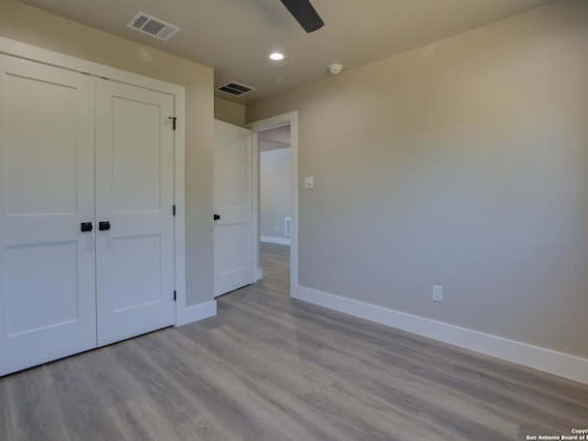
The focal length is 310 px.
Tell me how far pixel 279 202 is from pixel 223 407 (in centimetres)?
645

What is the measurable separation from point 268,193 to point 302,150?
4.77 metres

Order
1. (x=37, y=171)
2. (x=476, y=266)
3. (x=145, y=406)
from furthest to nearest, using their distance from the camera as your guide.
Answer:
(x=476, y=266) → (x=37, y=171) → (x=145, y=406)

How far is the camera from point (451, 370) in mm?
2190

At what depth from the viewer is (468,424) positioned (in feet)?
5.44

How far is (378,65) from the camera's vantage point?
2945mm

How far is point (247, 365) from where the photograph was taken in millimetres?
2215

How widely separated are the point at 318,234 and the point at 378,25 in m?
2.01

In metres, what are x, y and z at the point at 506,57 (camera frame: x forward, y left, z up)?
(2.29, -1.52, 1.17)

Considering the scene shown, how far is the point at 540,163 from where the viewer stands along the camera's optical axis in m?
2.18

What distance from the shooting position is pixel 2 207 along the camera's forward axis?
1958 mm

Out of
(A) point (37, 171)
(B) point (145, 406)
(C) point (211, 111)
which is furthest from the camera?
(C) point (211, 111)

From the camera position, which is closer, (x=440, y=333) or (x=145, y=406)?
(x=145, y=406)

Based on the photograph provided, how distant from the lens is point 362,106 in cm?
309

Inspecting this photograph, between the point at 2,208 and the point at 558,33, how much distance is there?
3.79 metres

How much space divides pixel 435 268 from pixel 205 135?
7.93 feet

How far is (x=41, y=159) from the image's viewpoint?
2.10 meters

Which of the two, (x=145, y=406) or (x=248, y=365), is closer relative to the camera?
(x=145, y=406)

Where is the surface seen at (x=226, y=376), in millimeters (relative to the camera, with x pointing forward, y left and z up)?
(2067, 449, -1040)

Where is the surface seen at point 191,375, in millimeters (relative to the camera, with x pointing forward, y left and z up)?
(2071, 687, -1039)

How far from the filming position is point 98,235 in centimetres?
237

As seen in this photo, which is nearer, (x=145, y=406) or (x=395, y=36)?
(x=145, y=406)

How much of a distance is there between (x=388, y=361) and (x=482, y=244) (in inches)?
45.0
